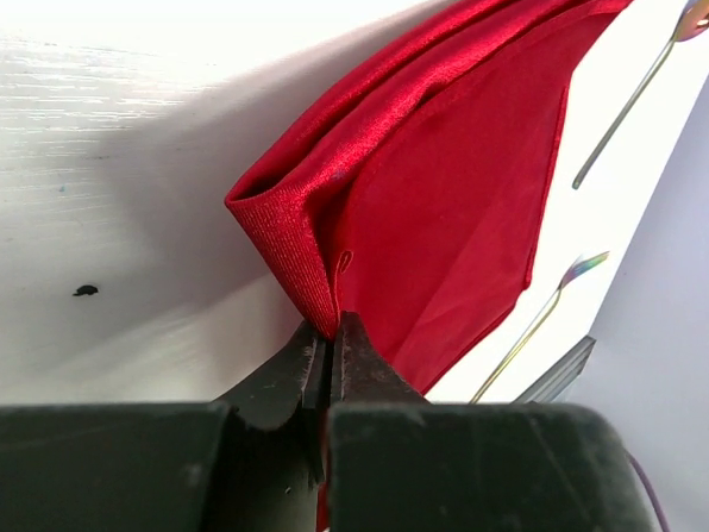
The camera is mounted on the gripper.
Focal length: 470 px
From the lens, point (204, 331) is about 15.4 centimeters away.
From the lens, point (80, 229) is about 11.2 centimeters away.
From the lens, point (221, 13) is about 11.3 centimeters away.
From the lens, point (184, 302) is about 14.4 centimeters away.
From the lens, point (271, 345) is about 18.2 centimeters away.
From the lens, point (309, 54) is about 13.7 centimeters away.
